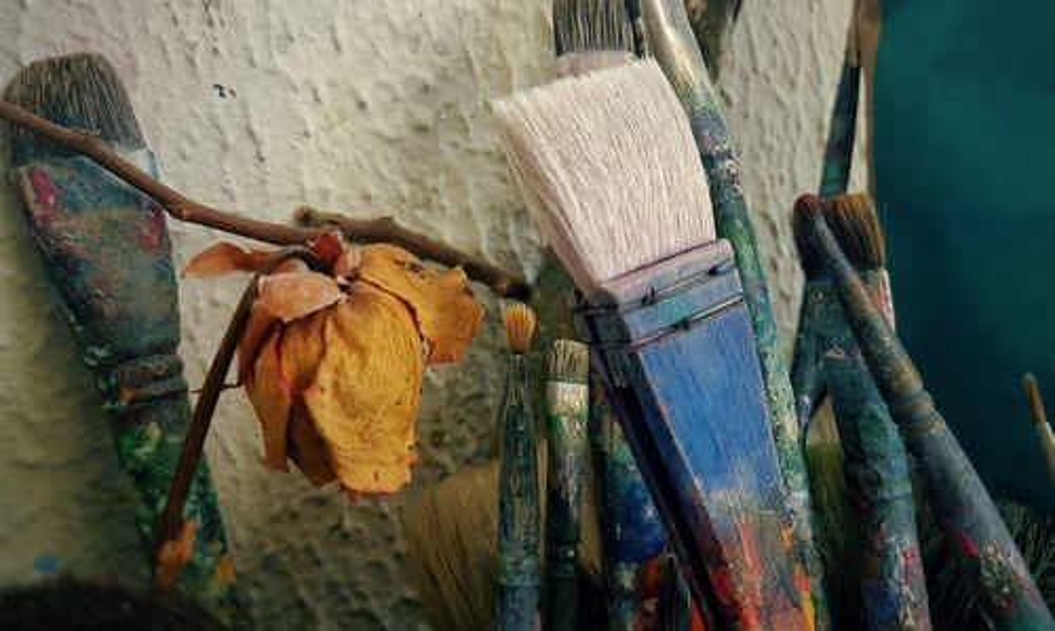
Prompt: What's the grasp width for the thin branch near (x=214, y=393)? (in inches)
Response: Around 0.2 inches.

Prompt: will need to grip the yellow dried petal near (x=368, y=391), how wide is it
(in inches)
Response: Around 1.2 inches.

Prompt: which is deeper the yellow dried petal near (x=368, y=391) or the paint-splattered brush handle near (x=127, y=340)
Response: The paint-splattered brush handle.

